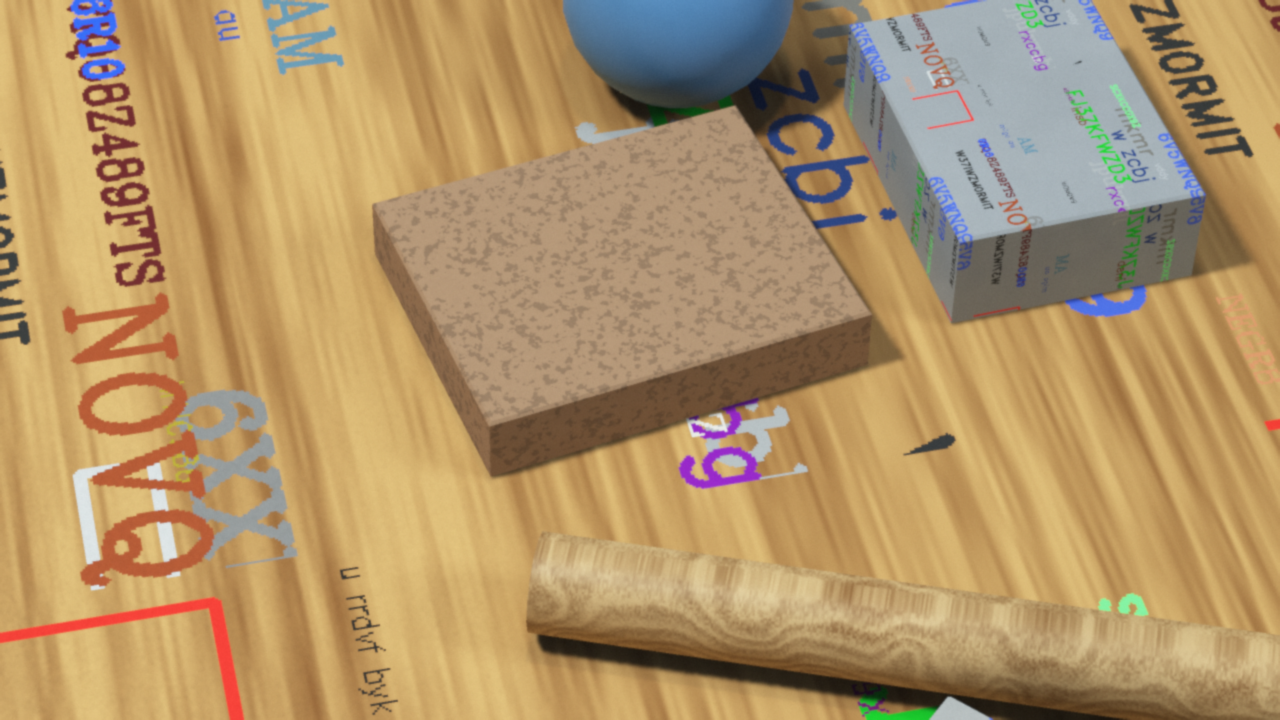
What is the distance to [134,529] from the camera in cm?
84.4

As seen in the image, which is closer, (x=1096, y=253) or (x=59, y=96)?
(x=1096, y=253)

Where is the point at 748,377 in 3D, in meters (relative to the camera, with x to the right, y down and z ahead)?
(0.028, 0.004, 0.870)

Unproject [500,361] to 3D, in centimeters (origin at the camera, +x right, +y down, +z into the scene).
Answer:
(-3.5, 0.0, 85.8)

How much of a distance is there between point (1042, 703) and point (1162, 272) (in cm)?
15.6

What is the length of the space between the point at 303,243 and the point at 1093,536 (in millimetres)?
227

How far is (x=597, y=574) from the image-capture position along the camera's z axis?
80.3 cm

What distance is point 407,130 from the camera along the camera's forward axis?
94.7cm

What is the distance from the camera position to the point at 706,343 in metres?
0.86

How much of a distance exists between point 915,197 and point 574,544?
0.516ft

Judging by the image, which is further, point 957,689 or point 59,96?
point 59,96

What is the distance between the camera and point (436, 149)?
94.2 centimetres

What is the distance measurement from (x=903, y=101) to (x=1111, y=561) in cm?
14.6

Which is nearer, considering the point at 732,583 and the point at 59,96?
the point at 732,583

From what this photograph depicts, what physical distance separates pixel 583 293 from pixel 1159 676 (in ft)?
0.60

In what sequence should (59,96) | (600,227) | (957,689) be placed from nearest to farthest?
(957,689) → (600,227) → (59,96)

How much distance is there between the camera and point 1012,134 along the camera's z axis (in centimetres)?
90.4

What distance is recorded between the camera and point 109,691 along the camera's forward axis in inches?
31.83

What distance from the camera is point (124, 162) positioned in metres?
0.94

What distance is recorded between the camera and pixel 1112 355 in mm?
890

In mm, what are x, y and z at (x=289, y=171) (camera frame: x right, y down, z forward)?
(-96, -52, 935)

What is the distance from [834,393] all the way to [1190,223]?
10.5 cm

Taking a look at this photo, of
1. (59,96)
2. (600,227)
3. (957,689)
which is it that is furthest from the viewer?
(59,96)
